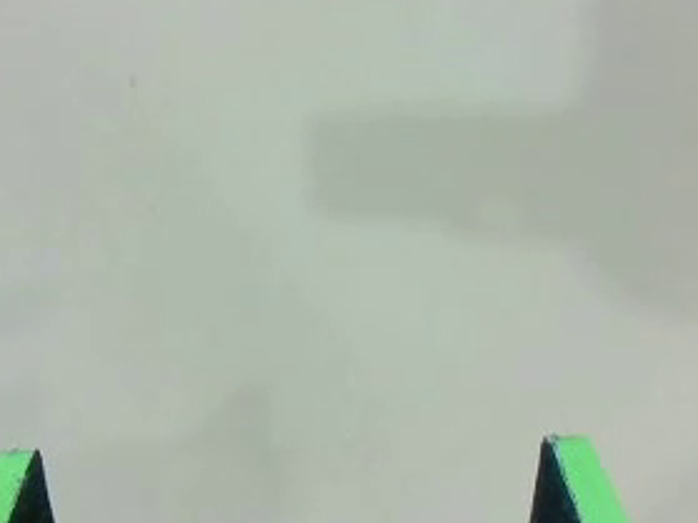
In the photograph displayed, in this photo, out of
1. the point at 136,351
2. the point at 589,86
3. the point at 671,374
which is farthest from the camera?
the point at 136,351

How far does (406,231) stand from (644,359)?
0.079m

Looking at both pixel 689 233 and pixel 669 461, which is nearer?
pixel 689 233

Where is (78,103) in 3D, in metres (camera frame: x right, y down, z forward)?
(-0.084, -0.049, 0.271)

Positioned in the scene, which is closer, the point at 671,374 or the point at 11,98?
the point at 671,374

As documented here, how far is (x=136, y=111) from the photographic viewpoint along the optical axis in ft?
0.875

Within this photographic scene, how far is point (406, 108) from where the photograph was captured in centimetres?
24.7

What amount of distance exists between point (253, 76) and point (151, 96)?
0.034 meters

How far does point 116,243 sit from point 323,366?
0.077 metres

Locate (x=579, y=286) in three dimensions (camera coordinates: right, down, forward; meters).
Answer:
(0.065, 0.007, 0.252)

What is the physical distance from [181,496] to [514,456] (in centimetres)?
11.9

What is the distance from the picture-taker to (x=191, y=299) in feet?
0.933

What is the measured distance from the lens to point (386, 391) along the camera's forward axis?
0.278m

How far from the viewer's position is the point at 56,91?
27.1 cm

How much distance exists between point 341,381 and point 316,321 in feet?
0.070

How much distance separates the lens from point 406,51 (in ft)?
0.792

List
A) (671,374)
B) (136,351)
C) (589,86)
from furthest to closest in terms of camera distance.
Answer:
(136,351) > (671,374) > (589,86)

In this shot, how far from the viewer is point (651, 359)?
0.832 ft

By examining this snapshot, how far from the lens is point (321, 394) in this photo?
284 millimetres

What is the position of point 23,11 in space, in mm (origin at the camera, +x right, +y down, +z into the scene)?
(-102, -78, 265)

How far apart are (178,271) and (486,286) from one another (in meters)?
0.096

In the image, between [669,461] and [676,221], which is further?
[669,461]

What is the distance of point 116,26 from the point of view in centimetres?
25.9
